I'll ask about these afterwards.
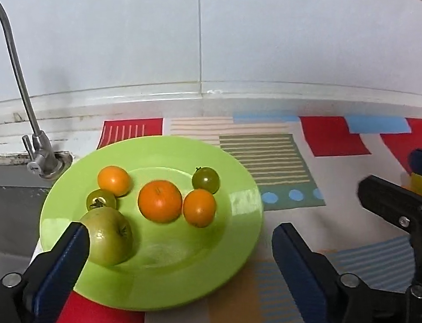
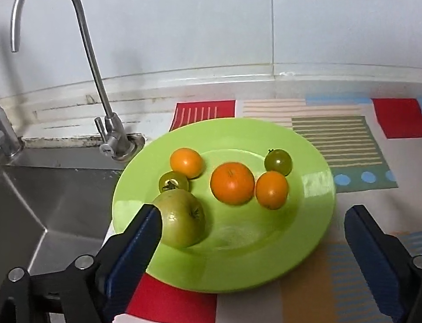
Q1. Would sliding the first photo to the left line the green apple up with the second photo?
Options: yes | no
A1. no

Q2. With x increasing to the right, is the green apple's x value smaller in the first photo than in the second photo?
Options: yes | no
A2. yes

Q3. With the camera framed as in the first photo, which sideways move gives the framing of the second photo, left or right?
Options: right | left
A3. left

